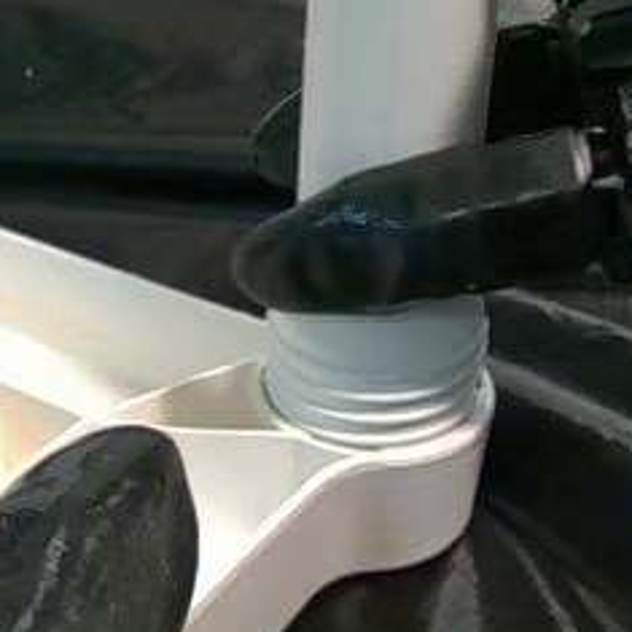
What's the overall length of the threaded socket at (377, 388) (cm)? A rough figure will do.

4 centimetres

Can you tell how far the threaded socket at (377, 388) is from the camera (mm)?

214 millimetres

